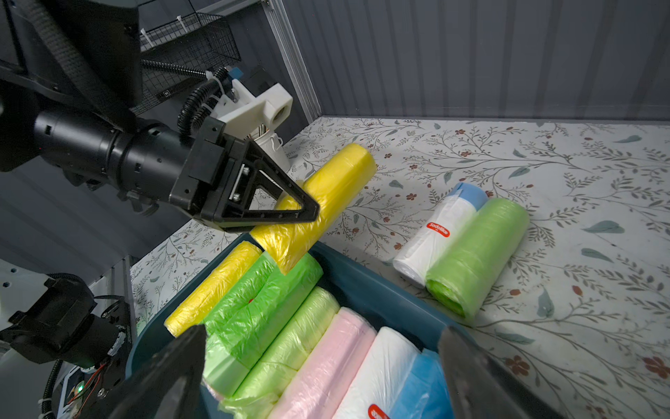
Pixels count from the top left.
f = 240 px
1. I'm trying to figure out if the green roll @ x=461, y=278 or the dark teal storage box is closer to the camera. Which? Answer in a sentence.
Of the green roll @ x=461, y=278 and the dark teal storage box, nearest the camera position is the green roll.
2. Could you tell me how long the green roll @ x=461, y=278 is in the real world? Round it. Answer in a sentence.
The real-world length of the green roll @ x=461, y=278 comes to approximately 14 cm.
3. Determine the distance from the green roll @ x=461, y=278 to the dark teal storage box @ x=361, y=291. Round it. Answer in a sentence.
A string stretched from the green roll @ x=461, y=278 to the dark teal storage box @ x=361, y=291 would measure 11 cm.
